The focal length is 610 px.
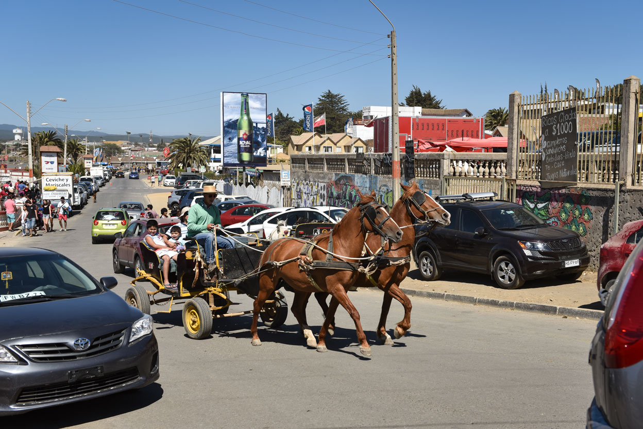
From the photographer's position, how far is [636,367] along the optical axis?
2887 millimetres

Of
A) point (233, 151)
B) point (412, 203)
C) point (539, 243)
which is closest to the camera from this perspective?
point (412, 203)

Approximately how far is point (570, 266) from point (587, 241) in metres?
2.35

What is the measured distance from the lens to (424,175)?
72.3 ft

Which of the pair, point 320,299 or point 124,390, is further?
point 320,299

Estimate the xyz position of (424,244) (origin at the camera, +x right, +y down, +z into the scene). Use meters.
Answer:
(2.68, 0.78, 15.95)

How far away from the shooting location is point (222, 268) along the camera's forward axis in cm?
959

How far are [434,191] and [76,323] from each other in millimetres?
16630

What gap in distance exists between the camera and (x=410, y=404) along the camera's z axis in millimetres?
6133

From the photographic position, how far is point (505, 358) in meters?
7.92

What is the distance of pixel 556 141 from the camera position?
1628 centimetres

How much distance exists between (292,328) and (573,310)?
17.3 feet

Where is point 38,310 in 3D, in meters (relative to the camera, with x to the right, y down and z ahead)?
(-2.84, 0.97, 6.12)

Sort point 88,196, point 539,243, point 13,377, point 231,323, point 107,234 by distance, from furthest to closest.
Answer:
1. point 88,196
2. point 107,234
3. point 539,243
4. point 231,323
5. point 13,377

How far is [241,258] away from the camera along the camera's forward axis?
9.74 metres

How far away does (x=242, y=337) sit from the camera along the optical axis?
9.70m

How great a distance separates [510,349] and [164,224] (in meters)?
10.7

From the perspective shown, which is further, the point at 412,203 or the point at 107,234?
the point at 107,234

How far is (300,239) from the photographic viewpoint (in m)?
9.01

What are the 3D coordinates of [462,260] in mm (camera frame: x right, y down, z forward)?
(3438, 1127, 14844)

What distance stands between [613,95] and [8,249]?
44.0 feet

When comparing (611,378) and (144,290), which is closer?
(611,378)

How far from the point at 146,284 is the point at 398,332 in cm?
940
